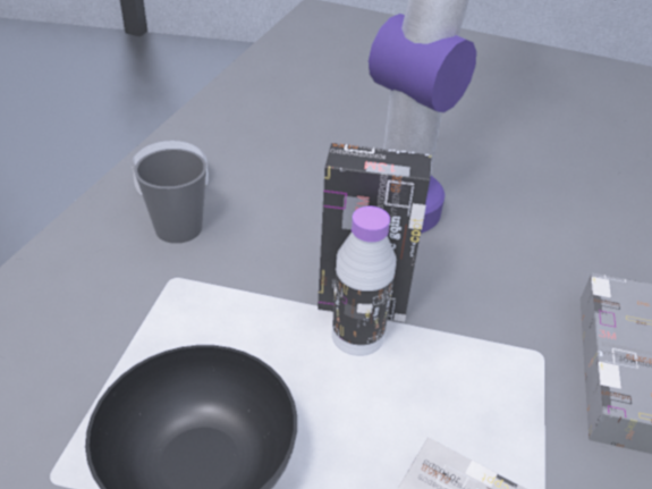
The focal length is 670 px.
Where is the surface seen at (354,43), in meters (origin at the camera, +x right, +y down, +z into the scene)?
(0.048, -0.337, 1.124)

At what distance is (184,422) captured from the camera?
0.544m

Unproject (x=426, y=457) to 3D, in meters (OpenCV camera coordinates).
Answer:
(0.077, 0.162, 0.503)

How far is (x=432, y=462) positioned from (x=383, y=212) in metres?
0.198

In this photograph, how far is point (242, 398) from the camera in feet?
1.801

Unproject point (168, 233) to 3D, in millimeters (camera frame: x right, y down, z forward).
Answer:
(-166, -12, 709)

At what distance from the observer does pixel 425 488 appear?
483 mm

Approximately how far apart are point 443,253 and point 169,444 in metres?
0.354

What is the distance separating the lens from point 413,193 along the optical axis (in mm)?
546

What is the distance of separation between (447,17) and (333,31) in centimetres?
58.0

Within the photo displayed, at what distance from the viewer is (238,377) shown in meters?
0.550

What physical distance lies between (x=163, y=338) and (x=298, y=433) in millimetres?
161

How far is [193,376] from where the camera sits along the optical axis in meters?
0.552

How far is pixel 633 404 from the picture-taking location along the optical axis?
53.6 cm

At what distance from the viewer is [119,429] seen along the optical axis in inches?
20.28

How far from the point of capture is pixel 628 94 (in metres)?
1.033
